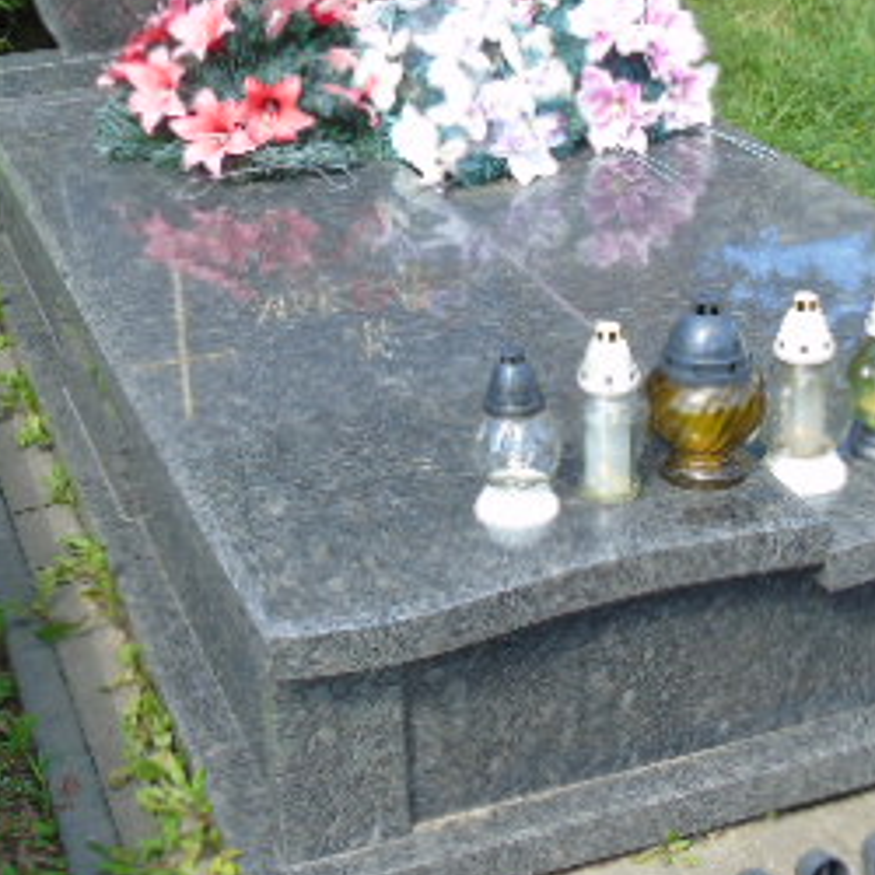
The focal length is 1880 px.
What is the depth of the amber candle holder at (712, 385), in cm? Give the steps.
Edge pixels: (705, 302), (705, 491)
Real span ≈ 22.8 cm
Apparent span = 491 − 302 = 189 px
Depth = focal length × real span ÷ apparent span = 1880 × 22.8 ÷ 189 = 226.8 cm
